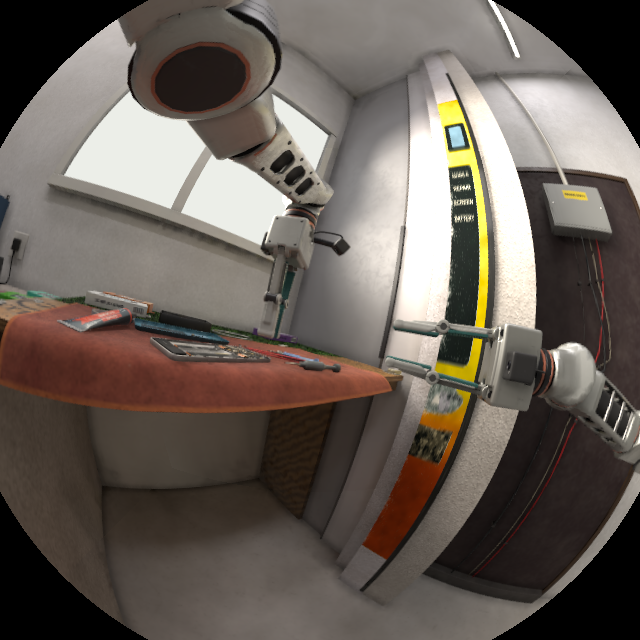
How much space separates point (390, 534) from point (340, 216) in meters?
1.13

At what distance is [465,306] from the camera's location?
1.238 ft

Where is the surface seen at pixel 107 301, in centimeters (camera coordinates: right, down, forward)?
(-42.7, -3.7, 29.1)

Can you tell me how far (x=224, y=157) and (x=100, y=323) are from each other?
0.712ft

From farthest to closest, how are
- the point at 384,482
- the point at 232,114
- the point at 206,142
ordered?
the point at 384,482
the point at 206,142
the point at 232,114

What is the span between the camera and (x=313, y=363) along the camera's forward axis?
304mm

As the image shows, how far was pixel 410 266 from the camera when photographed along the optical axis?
1.947 ft

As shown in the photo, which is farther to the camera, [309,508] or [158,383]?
[309,508]

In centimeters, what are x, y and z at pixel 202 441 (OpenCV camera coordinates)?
(-47.0, 48.6, 69.4)

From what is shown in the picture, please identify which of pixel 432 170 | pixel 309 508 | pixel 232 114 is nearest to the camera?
pixel 232 114

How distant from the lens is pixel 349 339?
0.72 metres

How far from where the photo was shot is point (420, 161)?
0.61m

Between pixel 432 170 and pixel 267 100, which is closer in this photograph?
pixel 267 100

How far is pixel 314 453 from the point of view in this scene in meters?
0.69

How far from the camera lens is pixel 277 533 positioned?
1.794 feet

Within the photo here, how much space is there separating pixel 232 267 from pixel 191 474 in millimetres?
884

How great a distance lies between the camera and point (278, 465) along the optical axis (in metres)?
0.81

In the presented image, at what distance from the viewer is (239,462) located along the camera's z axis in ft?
2.67

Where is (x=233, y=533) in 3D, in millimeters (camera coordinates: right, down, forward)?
(-319, 786, 484)

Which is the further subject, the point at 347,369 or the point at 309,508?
the point at 309,508

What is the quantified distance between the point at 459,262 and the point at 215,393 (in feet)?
1.62

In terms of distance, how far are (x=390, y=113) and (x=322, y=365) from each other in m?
1.36

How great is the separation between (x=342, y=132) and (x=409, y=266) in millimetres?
1138
